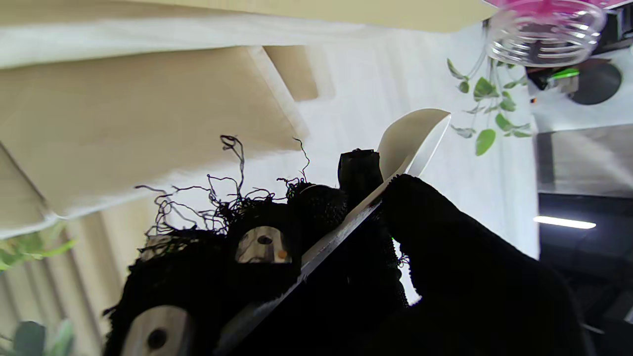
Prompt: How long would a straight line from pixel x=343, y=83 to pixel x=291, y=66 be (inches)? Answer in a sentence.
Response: The vector from pixel x=343, y=83 to pixel x=291, y=66 has a length of 5.1 inches.

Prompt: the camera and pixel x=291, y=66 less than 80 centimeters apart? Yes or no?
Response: yes

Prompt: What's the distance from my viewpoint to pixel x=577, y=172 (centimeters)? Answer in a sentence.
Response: From where the picture was taken, pixel x=577, y=172 is about 238.8 centimeters away.

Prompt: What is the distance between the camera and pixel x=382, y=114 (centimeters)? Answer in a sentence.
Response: Pixel x=382, y=114 is at a depth of 66.4 centimeters.

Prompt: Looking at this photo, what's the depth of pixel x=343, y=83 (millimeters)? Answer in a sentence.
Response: From the viewpoint of this photo, pixel x=343, y=83 is 609 millimeters away.

